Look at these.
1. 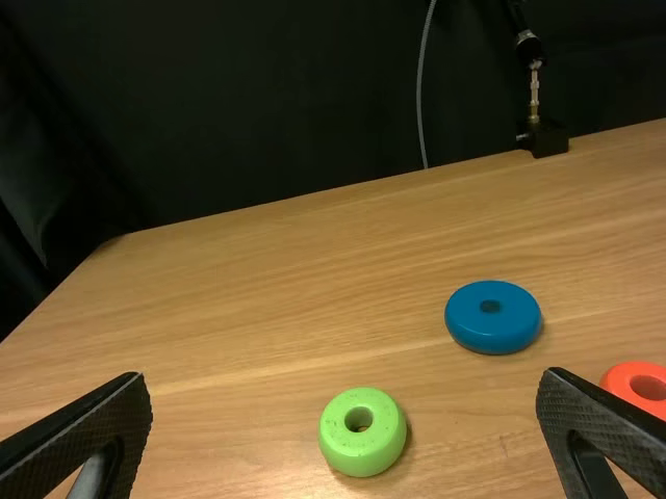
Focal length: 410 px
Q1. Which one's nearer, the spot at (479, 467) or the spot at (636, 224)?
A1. spot at (479, 467)

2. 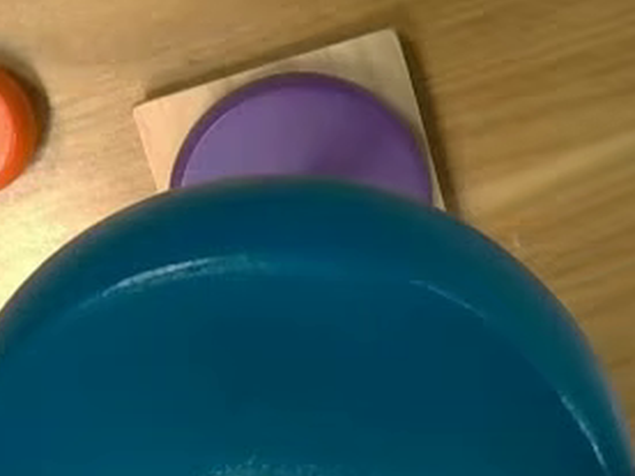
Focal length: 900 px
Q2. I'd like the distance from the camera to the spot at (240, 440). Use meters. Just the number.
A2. 0.08

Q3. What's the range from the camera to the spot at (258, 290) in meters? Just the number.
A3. 0.07

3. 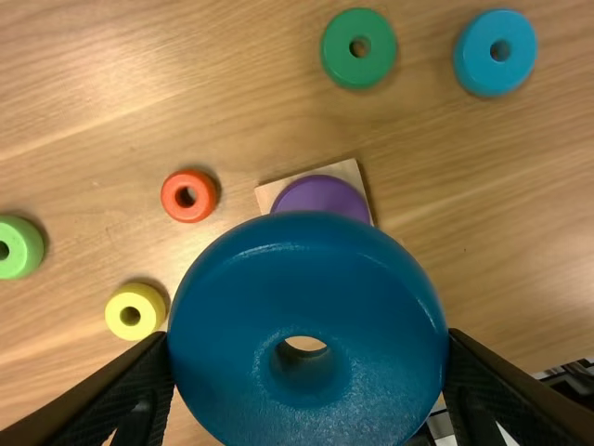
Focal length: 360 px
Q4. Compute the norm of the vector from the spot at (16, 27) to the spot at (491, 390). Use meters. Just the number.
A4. 0.38

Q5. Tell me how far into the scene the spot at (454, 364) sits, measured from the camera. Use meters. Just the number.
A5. 0.07

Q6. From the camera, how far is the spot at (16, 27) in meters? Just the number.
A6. 0.28

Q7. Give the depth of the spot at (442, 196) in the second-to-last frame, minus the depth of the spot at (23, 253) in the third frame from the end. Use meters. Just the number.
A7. -0.28

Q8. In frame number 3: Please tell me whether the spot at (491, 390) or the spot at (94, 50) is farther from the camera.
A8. spot at (94, 50)

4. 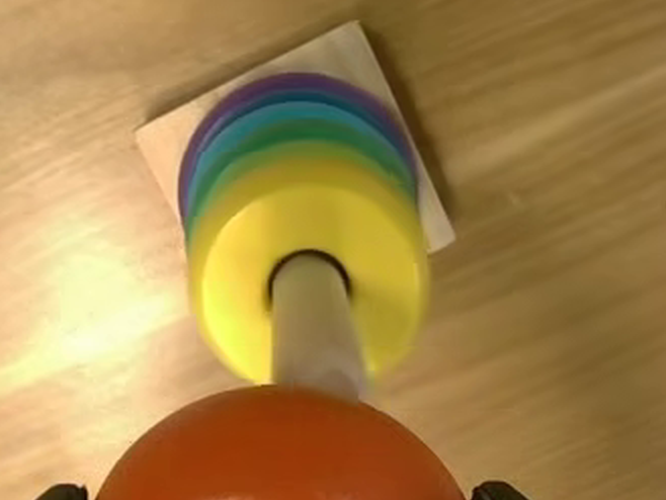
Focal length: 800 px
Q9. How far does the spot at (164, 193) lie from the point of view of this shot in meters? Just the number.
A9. 0.27

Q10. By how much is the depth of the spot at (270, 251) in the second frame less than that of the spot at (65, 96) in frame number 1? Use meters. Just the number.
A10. 0.55

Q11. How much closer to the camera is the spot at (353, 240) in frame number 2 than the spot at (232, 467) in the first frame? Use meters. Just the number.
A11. 0.18

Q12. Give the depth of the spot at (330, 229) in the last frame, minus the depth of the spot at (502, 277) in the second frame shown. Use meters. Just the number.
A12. 0.08

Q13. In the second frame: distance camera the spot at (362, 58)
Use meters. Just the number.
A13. 0.27

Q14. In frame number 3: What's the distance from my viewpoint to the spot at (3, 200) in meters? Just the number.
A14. 0.30

